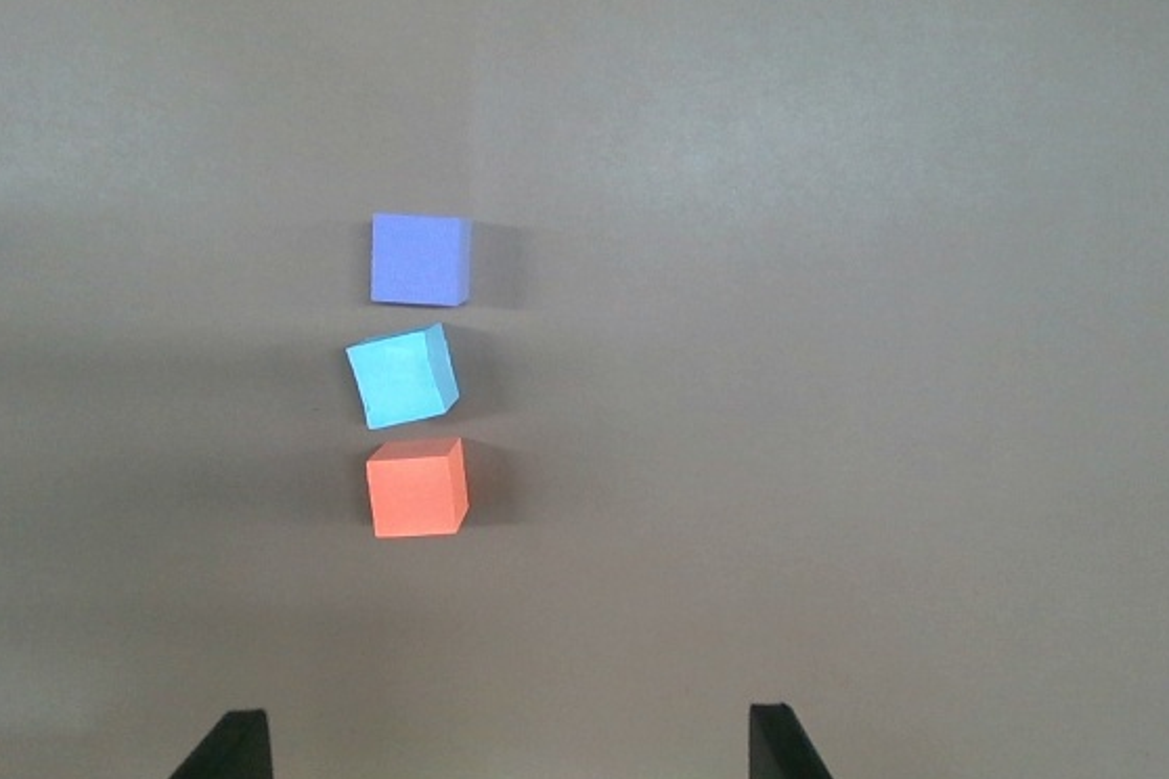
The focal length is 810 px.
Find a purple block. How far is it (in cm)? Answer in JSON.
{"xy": [417, 258], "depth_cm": 55.4}
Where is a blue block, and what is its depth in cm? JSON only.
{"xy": [403, 375], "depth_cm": 57.6}
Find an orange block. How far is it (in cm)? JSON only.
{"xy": [415, 488], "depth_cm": 59.9}
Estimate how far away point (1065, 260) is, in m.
0.594
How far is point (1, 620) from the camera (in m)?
0.713
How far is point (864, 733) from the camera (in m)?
0.699
